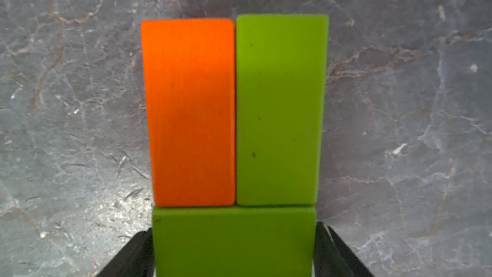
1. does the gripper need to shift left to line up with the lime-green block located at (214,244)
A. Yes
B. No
A
